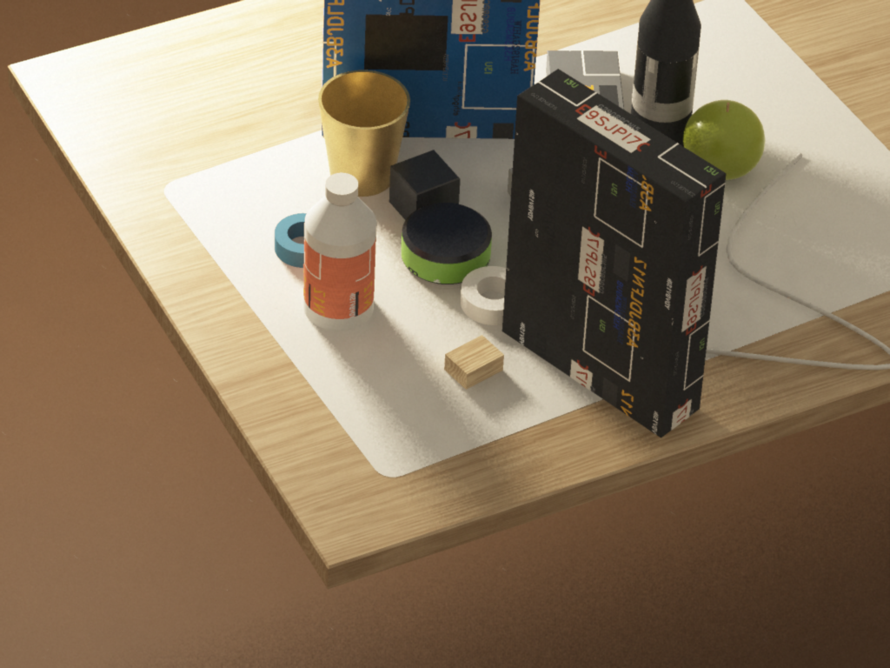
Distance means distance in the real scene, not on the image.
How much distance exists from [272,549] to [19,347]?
42.8 centimetres

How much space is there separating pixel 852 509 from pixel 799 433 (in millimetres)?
128

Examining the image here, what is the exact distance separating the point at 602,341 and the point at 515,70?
0.365 m

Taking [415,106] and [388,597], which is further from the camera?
[388,597]

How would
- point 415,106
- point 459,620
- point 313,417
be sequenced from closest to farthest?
point 313,417
point 415,106
point 459,620

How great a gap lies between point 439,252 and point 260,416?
0.250 metres

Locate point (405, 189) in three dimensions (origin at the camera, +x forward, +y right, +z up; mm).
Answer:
(3873, -38, 138)

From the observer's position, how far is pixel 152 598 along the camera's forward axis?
14.375 ft

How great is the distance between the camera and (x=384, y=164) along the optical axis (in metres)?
3.896

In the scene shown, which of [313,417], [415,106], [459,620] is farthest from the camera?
[459,620]

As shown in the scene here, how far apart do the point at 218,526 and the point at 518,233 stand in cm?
88.2

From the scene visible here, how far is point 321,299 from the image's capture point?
3.763 metres

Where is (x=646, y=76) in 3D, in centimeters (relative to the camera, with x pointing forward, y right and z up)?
(392.8, 19.4, 24.8)

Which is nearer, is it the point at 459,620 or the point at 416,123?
the point at 416,123

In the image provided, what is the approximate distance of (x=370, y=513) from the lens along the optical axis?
3.616 metres

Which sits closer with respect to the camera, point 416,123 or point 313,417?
point 313,417

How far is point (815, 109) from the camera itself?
4042 millimetres

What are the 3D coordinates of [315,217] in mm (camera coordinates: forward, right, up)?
(3721, -119, 106)

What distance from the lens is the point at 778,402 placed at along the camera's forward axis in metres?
3.739

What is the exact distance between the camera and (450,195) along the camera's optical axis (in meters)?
3.882

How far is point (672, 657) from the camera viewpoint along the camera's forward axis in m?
4.348

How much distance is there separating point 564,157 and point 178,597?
0.987 meters

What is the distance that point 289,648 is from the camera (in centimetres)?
433.7
